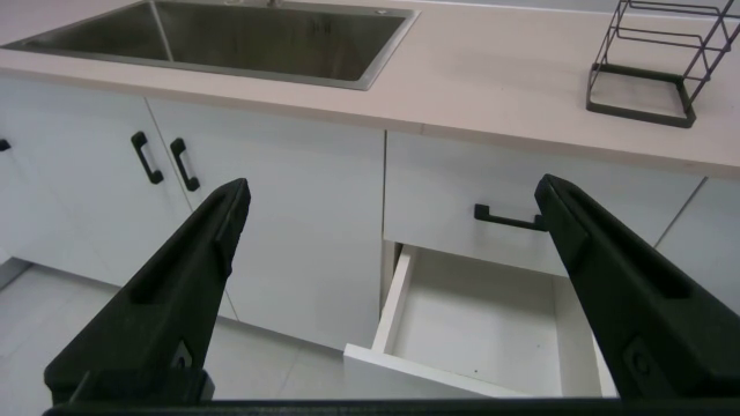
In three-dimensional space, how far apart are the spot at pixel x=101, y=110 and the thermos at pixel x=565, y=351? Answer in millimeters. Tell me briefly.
I'd need a view that shows the thermos, and this one doesn't.
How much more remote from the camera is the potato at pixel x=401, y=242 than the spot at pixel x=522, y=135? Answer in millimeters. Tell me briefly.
The camera can't see the potato from here.
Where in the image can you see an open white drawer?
x=486, y=329
